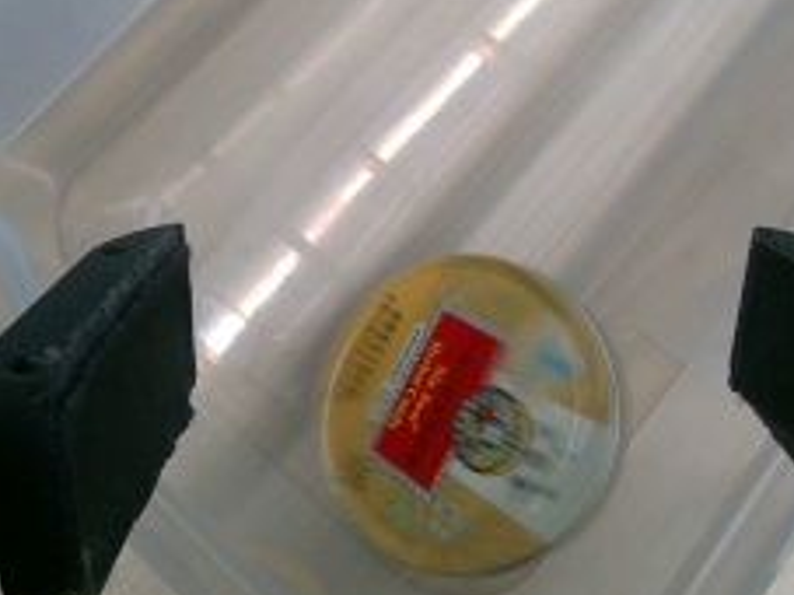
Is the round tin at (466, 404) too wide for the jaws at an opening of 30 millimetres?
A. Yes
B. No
A. Yes
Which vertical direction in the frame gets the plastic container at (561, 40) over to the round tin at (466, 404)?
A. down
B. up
A. down
